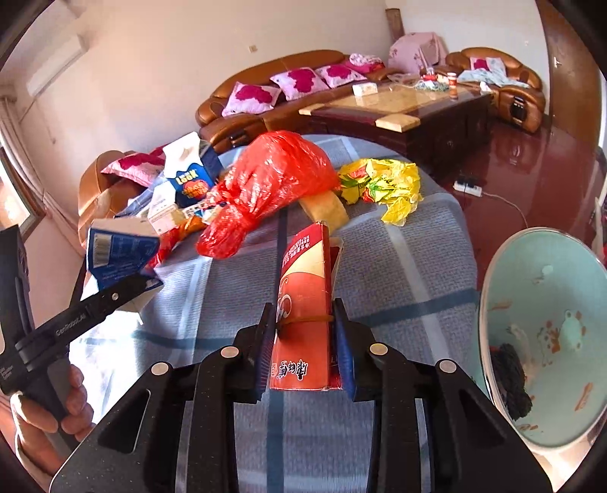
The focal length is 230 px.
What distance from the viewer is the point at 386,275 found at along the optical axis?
0.165 meters

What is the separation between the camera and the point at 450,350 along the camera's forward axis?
0.365ft

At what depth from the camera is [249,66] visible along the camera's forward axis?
2.065 meters

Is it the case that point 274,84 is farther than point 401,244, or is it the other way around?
point 274,84

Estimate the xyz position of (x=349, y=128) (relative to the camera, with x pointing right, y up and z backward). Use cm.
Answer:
(25.1, 60.7, -105.8)

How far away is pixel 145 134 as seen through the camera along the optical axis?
1937 millimetres

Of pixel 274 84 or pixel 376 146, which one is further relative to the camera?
pixel 274 84

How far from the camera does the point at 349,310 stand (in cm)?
15.7

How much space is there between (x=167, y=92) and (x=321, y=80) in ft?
5.456

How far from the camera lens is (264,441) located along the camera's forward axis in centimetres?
10.7

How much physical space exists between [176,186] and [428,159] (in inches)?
42.59

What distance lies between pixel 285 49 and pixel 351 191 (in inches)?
120.03

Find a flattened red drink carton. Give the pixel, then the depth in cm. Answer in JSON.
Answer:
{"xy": [305, 300], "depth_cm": 11.5}

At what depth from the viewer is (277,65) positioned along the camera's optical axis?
199.6cm

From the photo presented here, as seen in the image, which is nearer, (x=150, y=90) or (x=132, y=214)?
(x=132, y=214)

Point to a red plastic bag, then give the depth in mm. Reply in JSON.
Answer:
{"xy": [273, 182], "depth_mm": 207}

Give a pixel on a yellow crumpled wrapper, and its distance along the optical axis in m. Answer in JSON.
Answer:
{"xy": [387, 186], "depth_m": 0.171}

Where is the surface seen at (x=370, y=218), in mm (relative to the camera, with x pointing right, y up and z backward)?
(65, 28, -210)

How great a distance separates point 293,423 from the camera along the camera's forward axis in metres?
0.113

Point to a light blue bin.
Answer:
[546, 334]

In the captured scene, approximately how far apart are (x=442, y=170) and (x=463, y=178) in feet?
0.447
